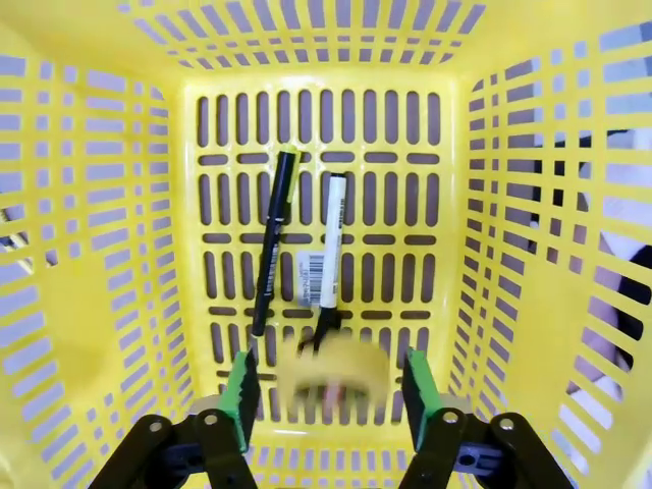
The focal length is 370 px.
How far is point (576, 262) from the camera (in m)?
0.12
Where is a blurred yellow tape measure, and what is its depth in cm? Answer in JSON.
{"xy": [333, 372], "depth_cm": 21.4}
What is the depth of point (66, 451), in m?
0.13
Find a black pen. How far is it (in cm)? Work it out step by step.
Position in the image: (272, 246)
Edge pixels: (256, 336), (289, 153)
Apparent size = √((289 - 256)² + (336 - 153)²) = 186 px
Real size ≈ 12.6 cm
Distance from the camera = focal length · real size / apparent size = 370 · 12.6 / 186 = 25.1 cm
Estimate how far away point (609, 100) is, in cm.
9.3
